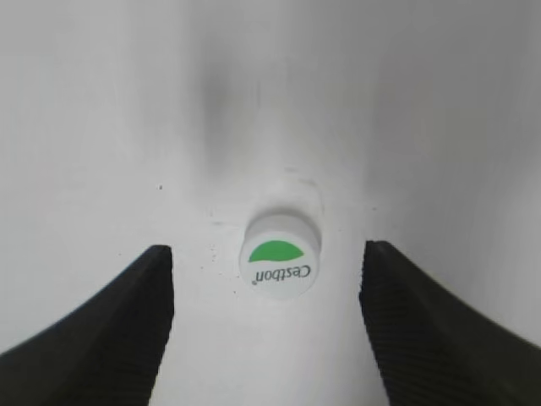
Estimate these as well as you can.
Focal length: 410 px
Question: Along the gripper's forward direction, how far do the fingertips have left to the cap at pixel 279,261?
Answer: 30 mm.

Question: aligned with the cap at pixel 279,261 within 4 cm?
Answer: Yes.

